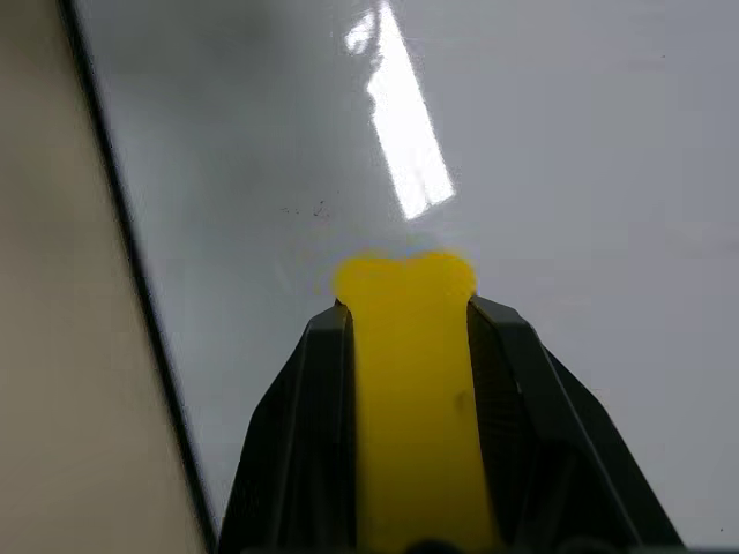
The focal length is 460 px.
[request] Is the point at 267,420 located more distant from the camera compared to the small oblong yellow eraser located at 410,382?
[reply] Nope.
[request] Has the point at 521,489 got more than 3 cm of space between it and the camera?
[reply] Yep.
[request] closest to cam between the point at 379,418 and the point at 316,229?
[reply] The point at 379,418.
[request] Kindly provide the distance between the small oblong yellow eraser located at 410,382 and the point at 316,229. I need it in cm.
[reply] Roughly 6.7 cm.
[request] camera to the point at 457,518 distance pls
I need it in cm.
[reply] Roughly 7.2 cm.
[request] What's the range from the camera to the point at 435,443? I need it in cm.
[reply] Roughly 7.9 cm.
